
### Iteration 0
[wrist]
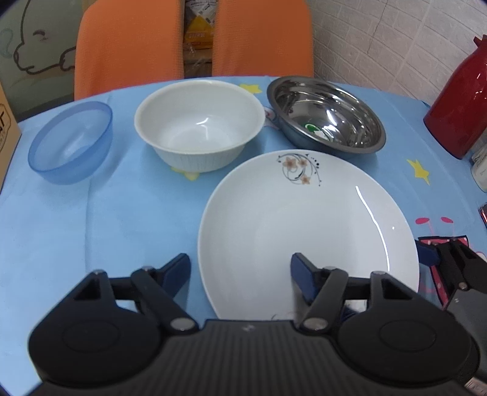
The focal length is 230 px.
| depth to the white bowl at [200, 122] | 0.231 m |
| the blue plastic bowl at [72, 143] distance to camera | 0.201 m |
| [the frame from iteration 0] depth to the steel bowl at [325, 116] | 0.263 m |

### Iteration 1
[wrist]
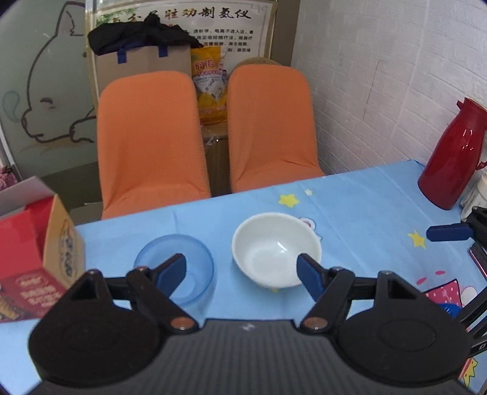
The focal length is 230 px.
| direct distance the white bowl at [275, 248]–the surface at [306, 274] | 0.208 m |
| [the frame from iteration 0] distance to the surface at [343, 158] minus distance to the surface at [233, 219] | 0.050 m |
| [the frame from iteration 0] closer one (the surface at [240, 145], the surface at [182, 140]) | The surface at [240, 145] |
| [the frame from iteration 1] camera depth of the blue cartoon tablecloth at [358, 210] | 0.417 m |
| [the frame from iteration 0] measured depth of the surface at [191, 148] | 0.220 m |
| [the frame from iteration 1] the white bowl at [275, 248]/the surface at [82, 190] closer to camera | The white bowl at [275, 248] |
